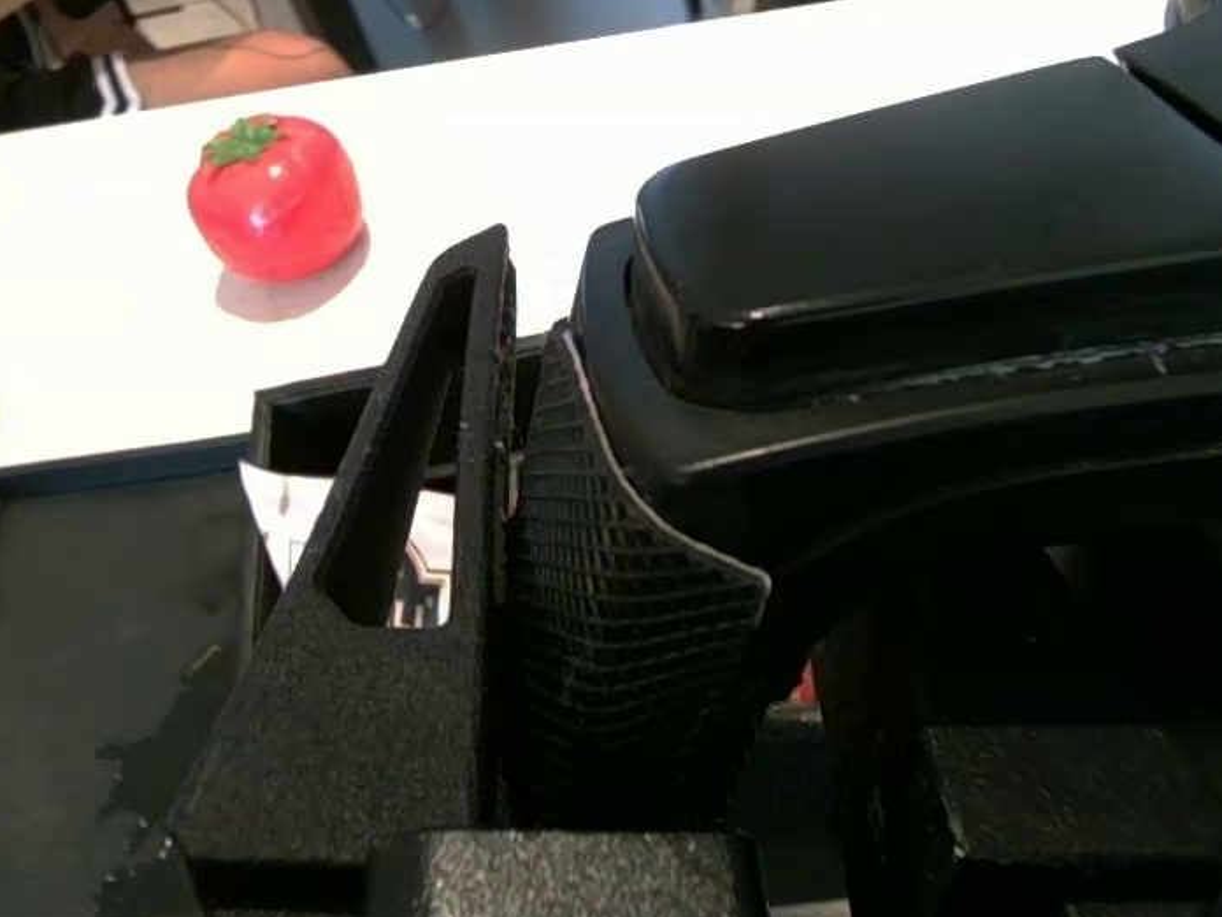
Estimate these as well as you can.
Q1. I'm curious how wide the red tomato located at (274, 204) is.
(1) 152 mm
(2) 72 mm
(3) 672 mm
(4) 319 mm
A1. 2

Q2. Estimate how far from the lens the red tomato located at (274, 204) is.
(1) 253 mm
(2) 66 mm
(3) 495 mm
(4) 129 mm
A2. 3

